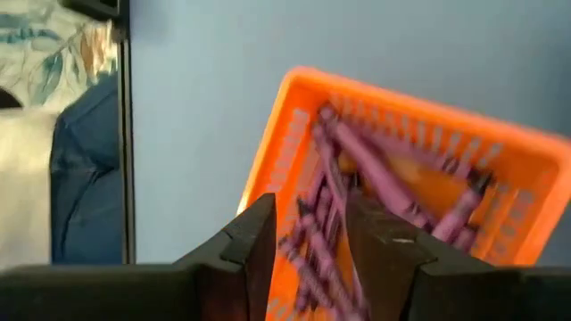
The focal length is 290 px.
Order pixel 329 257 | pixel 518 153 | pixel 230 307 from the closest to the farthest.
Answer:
pixel 230 307 < pixel 518 153 < pixel 329 257

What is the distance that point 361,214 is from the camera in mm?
89

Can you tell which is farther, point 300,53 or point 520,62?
point 300,53

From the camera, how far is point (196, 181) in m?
0.24

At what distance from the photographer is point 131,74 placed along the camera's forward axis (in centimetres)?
29.5

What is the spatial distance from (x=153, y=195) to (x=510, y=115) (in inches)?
10.79

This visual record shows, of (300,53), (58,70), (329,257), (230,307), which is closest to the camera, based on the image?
(230,307)

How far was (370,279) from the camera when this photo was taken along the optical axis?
85 mm

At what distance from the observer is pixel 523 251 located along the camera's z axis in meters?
0.09

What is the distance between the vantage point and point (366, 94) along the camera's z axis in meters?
0.12

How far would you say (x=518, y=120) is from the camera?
5.50 inches

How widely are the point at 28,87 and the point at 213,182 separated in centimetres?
170.0

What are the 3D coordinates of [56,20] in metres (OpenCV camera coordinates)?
(-1.199, -0.729, 1.519)

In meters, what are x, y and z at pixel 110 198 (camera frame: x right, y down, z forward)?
(-0.293, 0.066, 0.488)

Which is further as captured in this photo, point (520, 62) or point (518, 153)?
point (520, 62)

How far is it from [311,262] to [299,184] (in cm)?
5.0

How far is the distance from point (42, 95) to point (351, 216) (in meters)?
1.85

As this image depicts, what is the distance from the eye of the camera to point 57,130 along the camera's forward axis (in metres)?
0.53

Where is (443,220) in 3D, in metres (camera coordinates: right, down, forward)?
(0.075, 0.029, 0.135)

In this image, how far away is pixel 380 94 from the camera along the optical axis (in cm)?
11.6

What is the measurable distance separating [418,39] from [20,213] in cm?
60.4

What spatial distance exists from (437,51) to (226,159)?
160 mm
